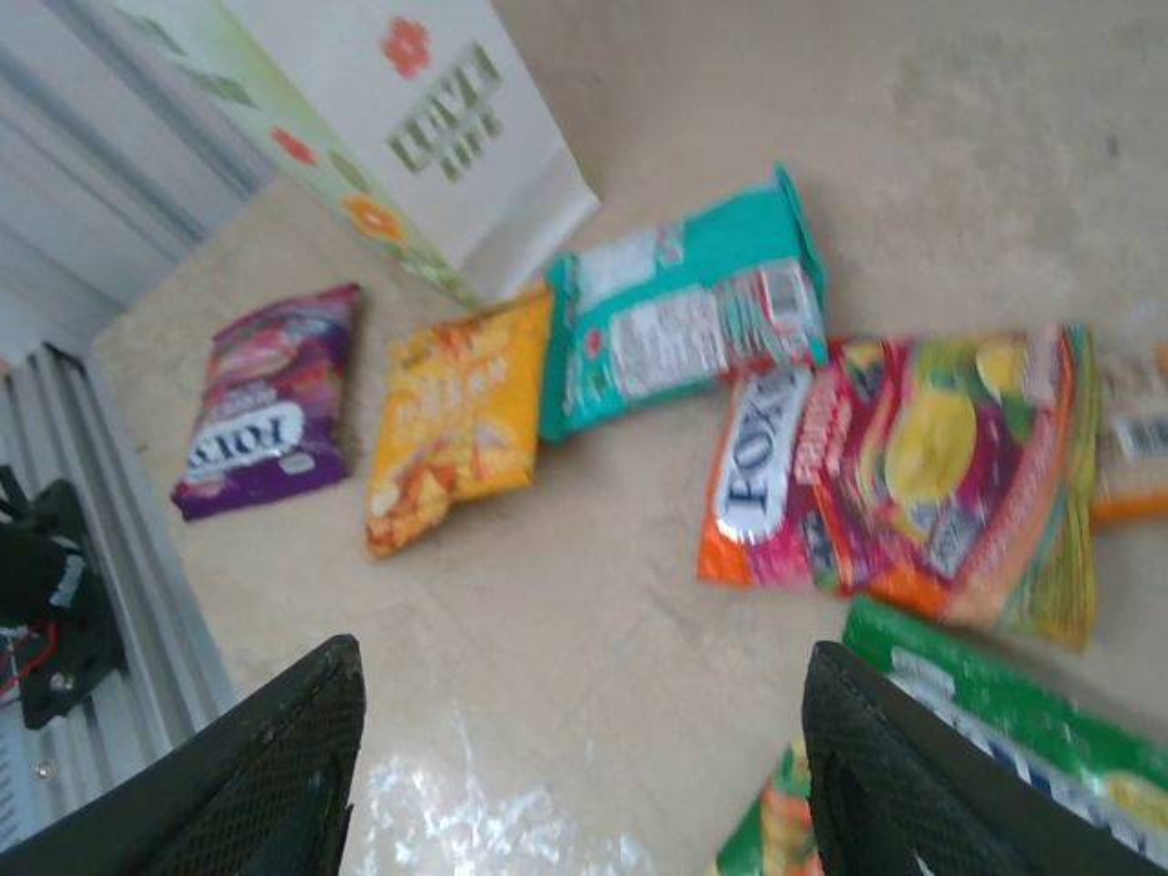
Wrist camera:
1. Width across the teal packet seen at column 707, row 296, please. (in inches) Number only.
5.9
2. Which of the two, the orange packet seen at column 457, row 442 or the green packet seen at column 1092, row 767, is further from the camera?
orange packet
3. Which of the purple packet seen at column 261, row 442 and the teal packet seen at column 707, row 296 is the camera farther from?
purple packet
